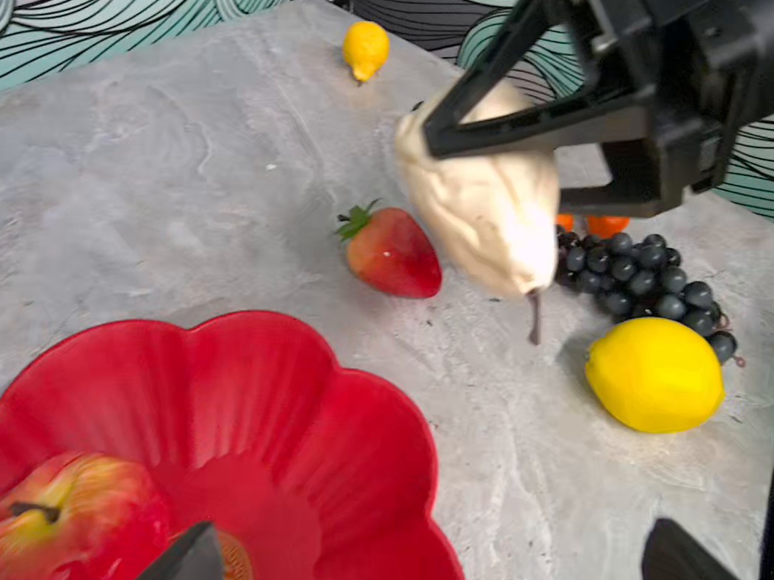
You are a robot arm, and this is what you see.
Prompt: If the arm on the image's right takes whichever of the two is further right, which does it take, the strawberry @ column 395, row 264 or the red apple?
Response: the strawberry

Prompt: A robot computes the horizontal offset from the red apple to the strawberry @ column 395, row 264 in image pixels, with x increasing rightward. Is that offset negative or positive?
Response: positive

Prompt: If y counts upward from the bottom of the image, does max(y of the strawberry @ column 395, row 264, y of the red apple) equal the y of the strawberry @ column 395, row 264?
Response: yes

Prompt: Imagine walking toward the camera from a point far beyond both objects along its line of sight. Which would you reach first, the red apple or the strawberry @ column 395, row 264?
Response: the strawberry

Prompt: If a photographer sorted just the strawberry @ column 395, row 264 and the red apple into near and far layers, would the red apple go in the foreground or the background?
Response: the foreground

